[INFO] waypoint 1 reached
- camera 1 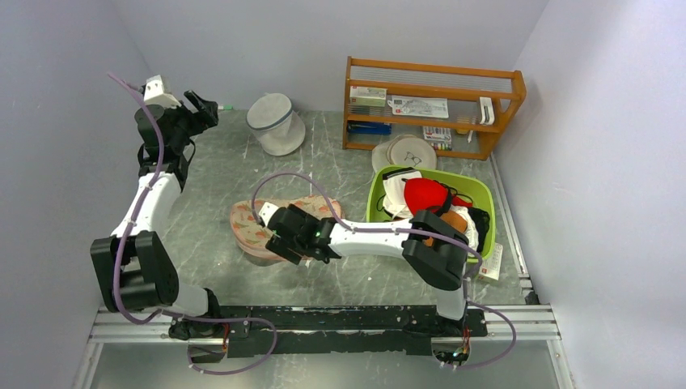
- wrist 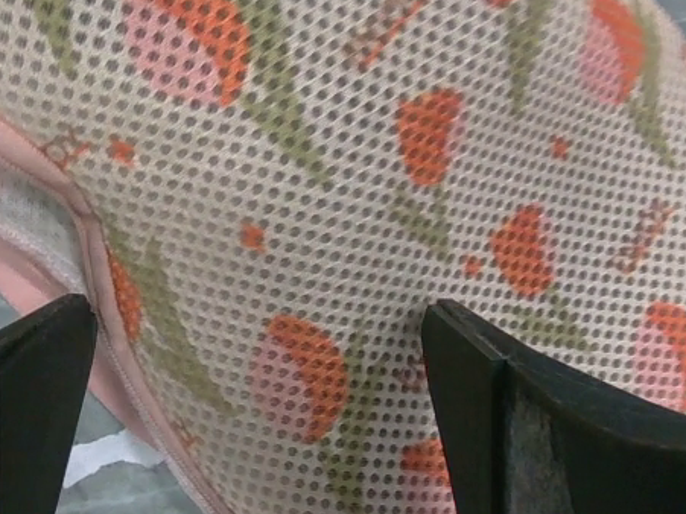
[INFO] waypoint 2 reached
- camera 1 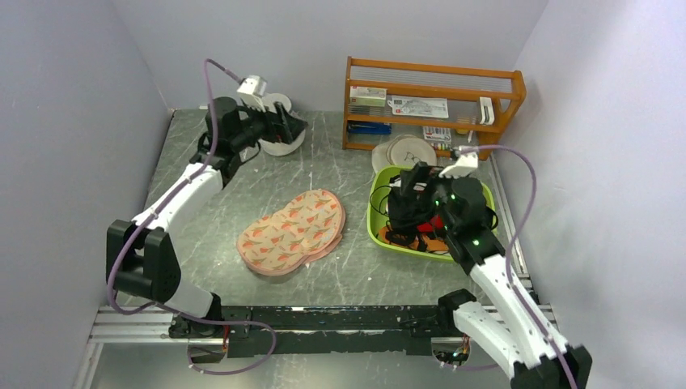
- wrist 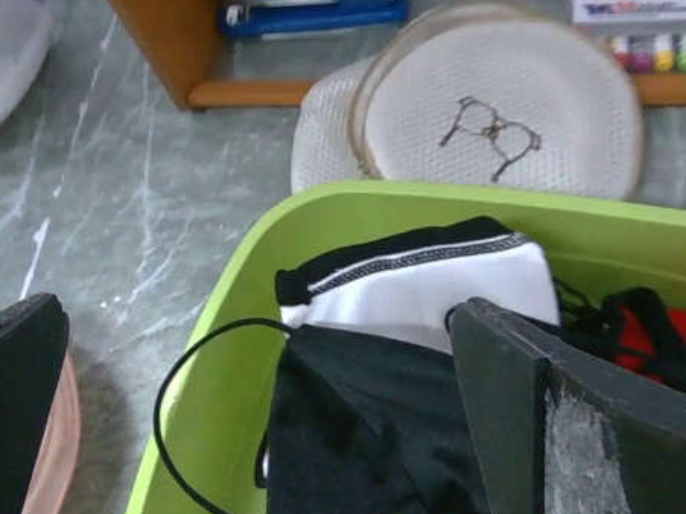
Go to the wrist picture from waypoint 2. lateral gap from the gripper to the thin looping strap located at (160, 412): Left by 0.054 m
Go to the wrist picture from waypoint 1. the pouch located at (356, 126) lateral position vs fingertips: Right by 0.021 m
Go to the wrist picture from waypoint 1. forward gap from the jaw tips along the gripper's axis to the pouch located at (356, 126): 0.021 m
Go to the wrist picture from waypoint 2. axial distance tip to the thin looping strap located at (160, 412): 0.055 m
